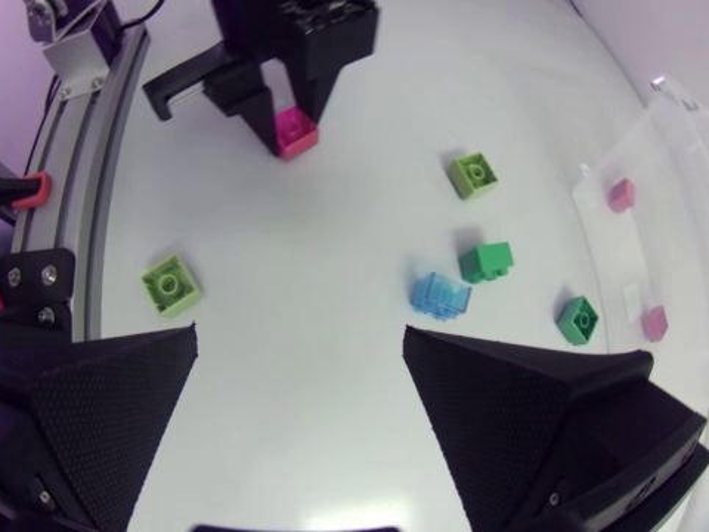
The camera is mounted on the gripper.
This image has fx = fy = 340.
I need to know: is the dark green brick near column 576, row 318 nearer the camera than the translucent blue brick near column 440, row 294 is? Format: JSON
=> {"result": false}
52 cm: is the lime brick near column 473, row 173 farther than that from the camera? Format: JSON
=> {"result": false}
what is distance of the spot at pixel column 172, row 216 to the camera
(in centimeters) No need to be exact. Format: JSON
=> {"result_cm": 23}
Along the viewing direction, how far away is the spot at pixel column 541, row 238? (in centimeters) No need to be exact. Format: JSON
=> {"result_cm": 29}
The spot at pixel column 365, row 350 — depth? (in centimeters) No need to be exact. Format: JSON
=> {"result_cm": 23}
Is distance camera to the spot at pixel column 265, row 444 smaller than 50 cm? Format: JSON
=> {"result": true}
